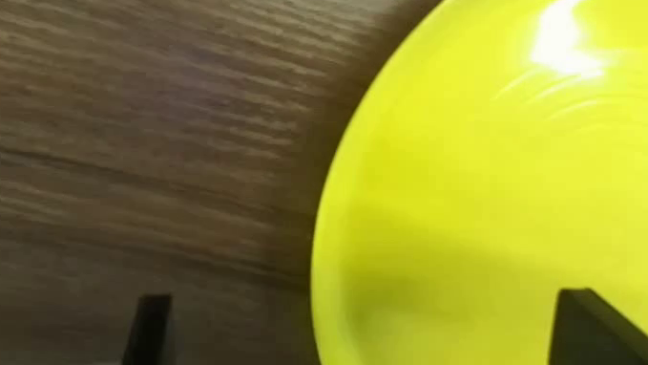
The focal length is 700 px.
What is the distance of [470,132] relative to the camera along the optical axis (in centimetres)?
20.6

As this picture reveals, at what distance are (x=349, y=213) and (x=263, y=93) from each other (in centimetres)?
4.2

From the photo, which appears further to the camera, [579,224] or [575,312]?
[579,224]

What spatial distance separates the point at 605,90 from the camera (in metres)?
0.21

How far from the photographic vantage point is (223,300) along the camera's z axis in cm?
20.1

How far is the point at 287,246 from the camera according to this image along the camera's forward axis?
0.20 metres

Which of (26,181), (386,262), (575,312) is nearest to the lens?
(575,312)

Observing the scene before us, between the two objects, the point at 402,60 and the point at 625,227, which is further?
the point at 625,227

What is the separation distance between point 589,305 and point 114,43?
5.09 inches

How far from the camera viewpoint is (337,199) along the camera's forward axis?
0.20m

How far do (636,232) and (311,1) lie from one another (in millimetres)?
122

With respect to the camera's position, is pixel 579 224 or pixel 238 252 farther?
pixel 579 224

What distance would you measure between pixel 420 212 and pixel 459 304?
3.2cm

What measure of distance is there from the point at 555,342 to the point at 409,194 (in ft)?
0.19

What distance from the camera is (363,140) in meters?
0.20

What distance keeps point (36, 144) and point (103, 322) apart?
0.05 meters

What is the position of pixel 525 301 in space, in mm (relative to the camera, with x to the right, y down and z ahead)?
(61, 37, 221)

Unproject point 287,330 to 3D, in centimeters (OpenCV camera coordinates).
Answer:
(-1.1, 4.4, 20.7)

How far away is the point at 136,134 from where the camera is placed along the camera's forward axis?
186mm

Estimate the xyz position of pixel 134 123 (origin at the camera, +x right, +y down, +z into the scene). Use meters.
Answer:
(-0.051, -0.016, 0.185)

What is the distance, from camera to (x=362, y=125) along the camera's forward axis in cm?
19.3

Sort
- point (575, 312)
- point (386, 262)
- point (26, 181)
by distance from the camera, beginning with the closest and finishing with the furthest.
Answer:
point (575, 312)
point (26, 181)
point (386, 262)

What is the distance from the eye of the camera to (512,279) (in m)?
0.22
